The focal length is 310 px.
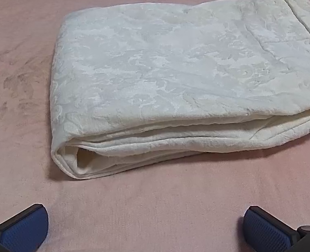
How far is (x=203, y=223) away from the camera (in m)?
0.16

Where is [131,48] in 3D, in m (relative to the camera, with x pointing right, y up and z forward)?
(-0.021, 0.069, 0.265)

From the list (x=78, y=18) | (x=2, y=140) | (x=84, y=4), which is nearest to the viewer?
(x=2, y=140)

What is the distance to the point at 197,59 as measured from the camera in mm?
266

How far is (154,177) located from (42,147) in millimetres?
80

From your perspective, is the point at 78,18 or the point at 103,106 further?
the point at 78,18

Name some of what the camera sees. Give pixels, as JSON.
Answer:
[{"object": "cream pants", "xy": [194, 84]}]

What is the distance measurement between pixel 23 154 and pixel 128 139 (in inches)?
3.07

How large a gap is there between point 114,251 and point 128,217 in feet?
0.07

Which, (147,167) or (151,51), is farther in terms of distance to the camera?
(151,51)

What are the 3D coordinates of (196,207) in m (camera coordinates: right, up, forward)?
(0.023, -0.045, 0.164)

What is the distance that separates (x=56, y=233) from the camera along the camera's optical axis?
0.486 ft

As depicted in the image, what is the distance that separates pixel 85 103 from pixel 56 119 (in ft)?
0.07

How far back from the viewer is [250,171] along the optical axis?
188mm

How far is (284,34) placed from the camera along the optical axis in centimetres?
30.5

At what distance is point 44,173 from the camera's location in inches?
7.14

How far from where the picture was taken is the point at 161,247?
14.3 centimetres

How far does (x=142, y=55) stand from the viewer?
0.26 metres
